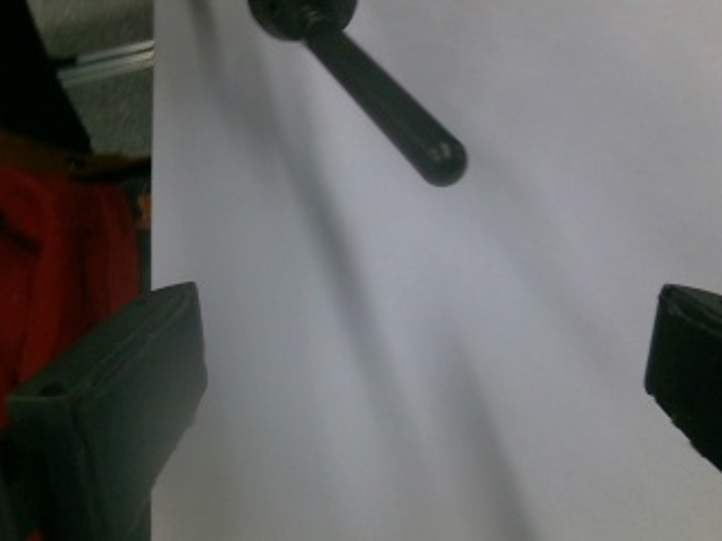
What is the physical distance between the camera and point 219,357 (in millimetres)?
191

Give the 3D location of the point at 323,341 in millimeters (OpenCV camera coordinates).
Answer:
(-14, 27, 190)

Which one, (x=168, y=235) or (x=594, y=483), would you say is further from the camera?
(x=168, y=235)

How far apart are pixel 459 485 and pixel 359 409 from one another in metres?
0.042

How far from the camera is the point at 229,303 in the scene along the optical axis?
0.201 metres

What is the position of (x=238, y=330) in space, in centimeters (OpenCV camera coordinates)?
(-4.8, 2.4, 19.5)

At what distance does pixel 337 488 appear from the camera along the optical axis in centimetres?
16.6

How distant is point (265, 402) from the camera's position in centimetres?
18.2

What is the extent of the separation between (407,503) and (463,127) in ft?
0.535

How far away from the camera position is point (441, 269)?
198mm

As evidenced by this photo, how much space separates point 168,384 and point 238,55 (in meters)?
0.233

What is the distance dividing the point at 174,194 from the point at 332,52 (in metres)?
0.118

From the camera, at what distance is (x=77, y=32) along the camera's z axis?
1314mm

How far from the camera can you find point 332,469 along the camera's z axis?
0.169 meters

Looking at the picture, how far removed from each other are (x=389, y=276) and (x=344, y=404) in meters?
0.054

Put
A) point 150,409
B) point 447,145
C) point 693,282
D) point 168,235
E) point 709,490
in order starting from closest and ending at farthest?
point 150,409 < point 447,145 < point 709,490 < point 693,282 < point 168,235

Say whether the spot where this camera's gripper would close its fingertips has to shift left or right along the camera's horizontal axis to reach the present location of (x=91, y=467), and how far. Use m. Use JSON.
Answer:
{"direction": "left", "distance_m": 0.045}

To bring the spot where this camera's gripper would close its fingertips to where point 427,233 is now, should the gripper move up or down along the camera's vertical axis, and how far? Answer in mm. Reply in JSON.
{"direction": "up", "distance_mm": 22}

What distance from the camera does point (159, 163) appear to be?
0.236 meters

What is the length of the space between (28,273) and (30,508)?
26.2 centimetres

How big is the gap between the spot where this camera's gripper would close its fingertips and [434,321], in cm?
8.0

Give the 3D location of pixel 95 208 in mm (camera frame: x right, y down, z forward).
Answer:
(-159, -37, 300)

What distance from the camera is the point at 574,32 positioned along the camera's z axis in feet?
0.819

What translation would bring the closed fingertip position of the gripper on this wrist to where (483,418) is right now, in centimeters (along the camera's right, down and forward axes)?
(3.0, 4.6, 5.9)

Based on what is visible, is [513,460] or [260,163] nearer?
[513,460]

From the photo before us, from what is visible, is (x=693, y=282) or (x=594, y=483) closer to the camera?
(x=594, y=483)

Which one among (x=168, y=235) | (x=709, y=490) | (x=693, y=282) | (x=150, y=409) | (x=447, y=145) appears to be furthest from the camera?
(x=168, y=235)
